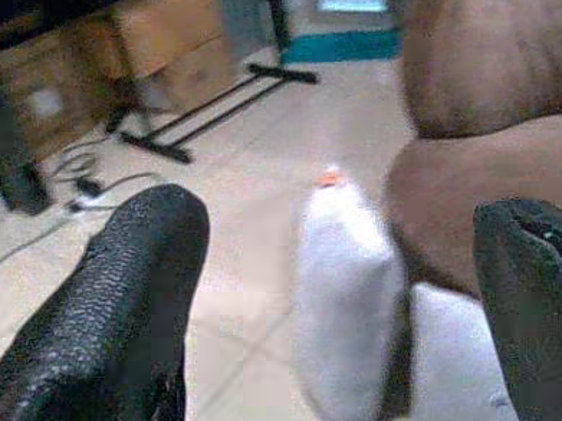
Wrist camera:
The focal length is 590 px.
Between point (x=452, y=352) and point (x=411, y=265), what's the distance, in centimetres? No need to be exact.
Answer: 19 centimetres
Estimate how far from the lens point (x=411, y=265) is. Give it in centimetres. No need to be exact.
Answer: 85 centimetres
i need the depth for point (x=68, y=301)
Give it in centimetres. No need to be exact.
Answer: 7 centimetres
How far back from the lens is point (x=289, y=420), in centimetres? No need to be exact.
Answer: 104 centimetres
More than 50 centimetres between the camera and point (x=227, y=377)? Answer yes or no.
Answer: Yes
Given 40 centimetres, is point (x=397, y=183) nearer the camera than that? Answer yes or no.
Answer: No
